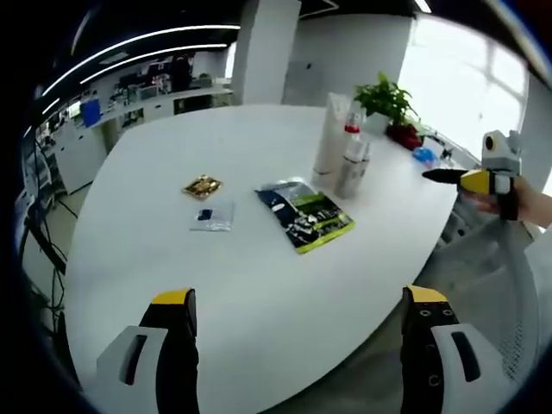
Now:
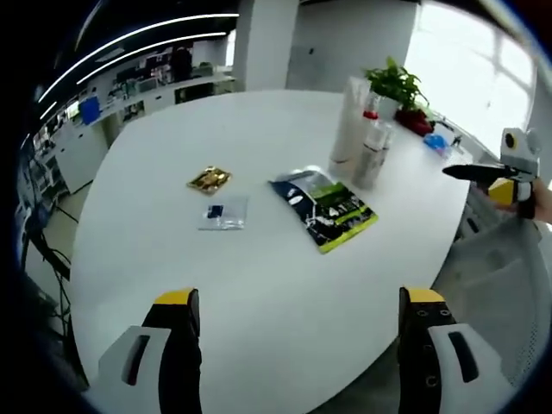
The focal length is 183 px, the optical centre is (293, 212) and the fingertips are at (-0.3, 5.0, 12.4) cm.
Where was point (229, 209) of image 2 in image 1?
[218, 212]
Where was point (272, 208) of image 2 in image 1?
[256, 214]
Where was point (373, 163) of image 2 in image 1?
[353, 173]
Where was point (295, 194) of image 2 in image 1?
[278, 202]
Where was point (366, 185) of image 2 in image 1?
[348, 195]
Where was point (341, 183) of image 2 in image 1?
[323, 192]
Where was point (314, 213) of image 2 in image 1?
[294, 219]
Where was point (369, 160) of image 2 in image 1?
[348, 171]
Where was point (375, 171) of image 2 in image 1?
[355, 181]
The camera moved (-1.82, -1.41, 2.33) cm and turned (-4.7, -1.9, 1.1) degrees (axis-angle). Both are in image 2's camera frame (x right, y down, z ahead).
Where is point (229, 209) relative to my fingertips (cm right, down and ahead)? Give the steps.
Match in image 1: (218, 212)
Lens distortion: too large to triangulate
Estimated depth ≈ 25.0 cm
Right of the camera ≈ -9.2 cm
Down from the camera ≈ -0.5 cm
Offset = (right, down, depth) - fingertips = (-9.2, -0.5, 25.0) - (-0.3, 5.0, 12.4) = (-8.9, -5.5, 12.6) cm
If I closed now, would that point be between the fingertips? no
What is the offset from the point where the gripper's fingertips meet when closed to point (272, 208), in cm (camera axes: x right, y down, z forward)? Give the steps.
Match in image 1: (256, 214)
Lens distortion: small
Without the rotation = (256, 214) rotated by (4.7, 1.9, -1.1) degrees = (262, 200)
Parallax in x = 262 - 272 = -10 px
Pixels from centre = 262 - 293 = -31 px
Depth = (focal length * move right - pixels from centre * move ahead) / parallax = (183 * (-1.82) - (-31) * 2.33) / (-10) = (-333.06 - (-72.23)) / (-10) = -260.83 / (-10) = 26.1 cm
Right of the camera = (x - centre x) * depth / focal length = (272 - 293) * 26.1 / 183 = -3.0 cm
Down from the camera = (y - centre y) * depth / focal length = (208 - 212) * 26.1 / 183 = -0.6 cm
Offset = (right, down, depth) - fingertips = (-3.0, -0.6, 26.1) - (-0.3, 5.0, 12.4) = (-2.7, -5.6, 13.7) cm
If I closed now, would that point be between the fingertips? no
